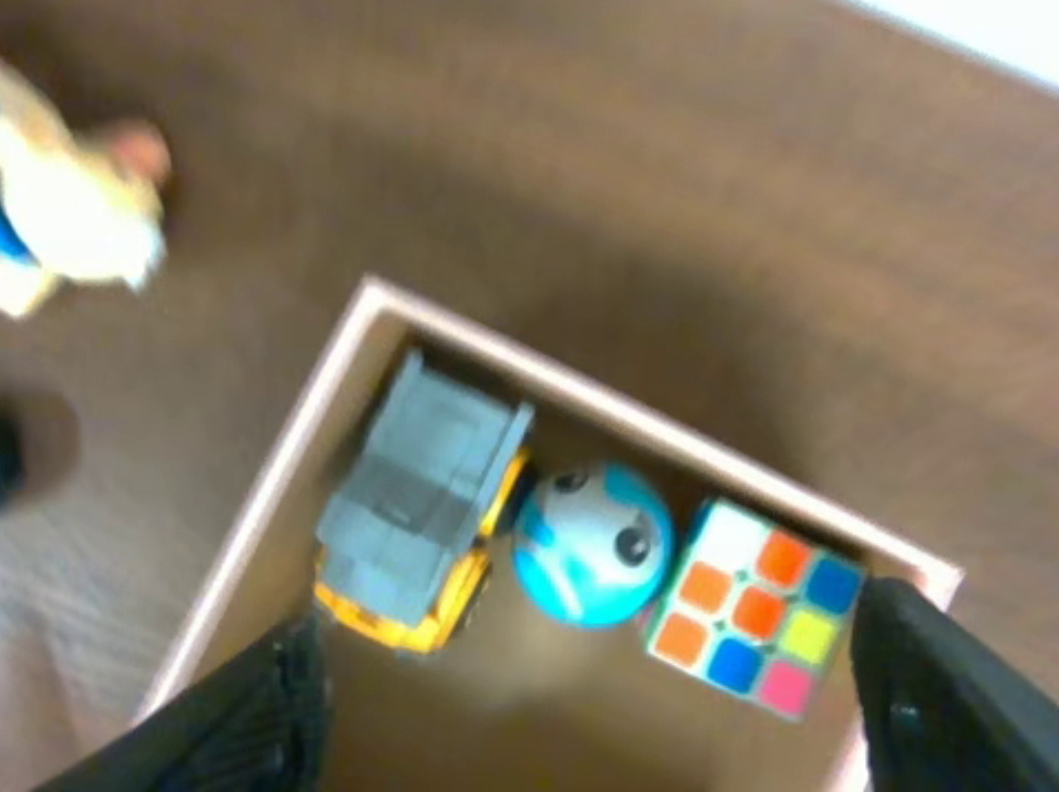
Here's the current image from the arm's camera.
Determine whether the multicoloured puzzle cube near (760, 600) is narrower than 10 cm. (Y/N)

Y

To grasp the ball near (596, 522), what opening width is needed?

About 5.7 cm.

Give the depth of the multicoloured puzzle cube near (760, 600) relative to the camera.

24.1 cm from the camera.

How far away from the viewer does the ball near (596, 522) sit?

Somewhere near 24.7 cm.

